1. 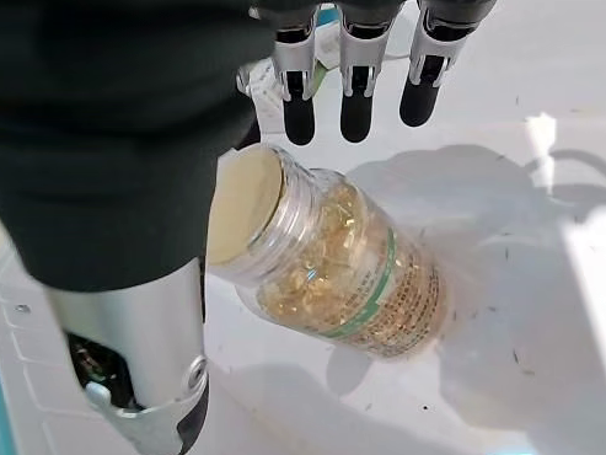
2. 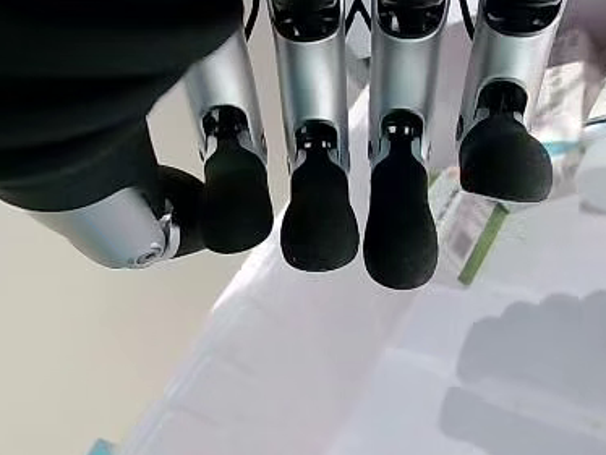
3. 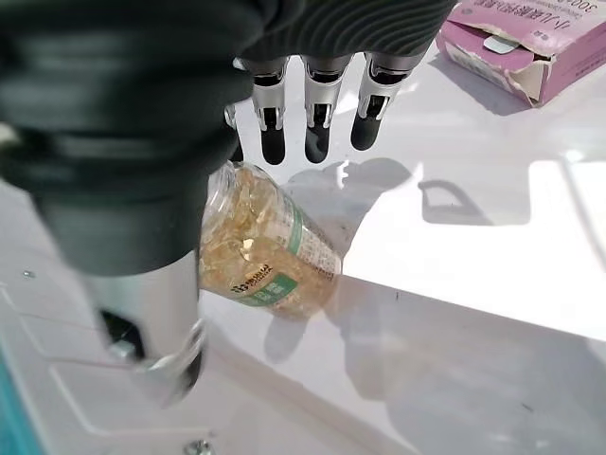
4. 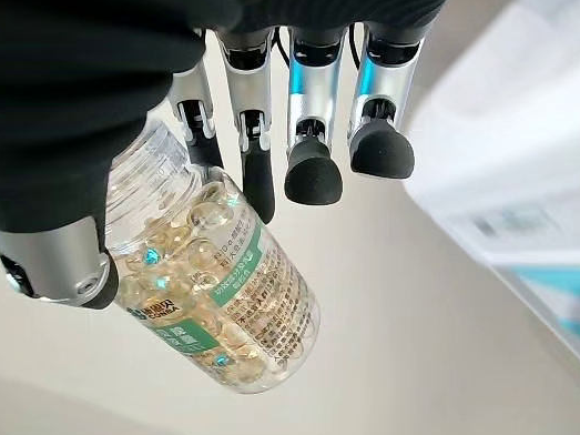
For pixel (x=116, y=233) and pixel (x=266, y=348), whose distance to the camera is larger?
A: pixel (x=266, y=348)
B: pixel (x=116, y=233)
A
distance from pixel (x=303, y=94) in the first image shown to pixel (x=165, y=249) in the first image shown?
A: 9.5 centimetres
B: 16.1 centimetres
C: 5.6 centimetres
A
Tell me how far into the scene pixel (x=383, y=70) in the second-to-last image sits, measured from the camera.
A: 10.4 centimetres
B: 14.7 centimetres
A
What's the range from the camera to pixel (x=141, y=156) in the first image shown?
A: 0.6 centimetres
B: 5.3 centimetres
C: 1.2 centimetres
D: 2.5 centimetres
B
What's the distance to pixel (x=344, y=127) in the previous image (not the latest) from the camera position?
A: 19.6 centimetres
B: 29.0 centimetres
A
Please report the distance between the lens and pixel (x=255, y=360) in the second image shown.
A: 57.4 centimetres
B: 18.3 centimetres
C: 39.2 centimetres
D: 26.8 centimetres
D
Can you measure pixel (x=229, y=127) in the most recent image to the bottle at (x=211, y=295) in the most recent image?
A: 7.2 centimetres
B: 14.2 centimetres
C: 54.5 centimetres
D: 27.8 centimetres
C
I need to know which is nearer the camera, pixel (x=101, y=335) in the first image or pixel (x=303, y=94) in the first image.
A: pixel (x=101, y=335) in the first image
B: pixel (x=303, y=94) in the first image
A
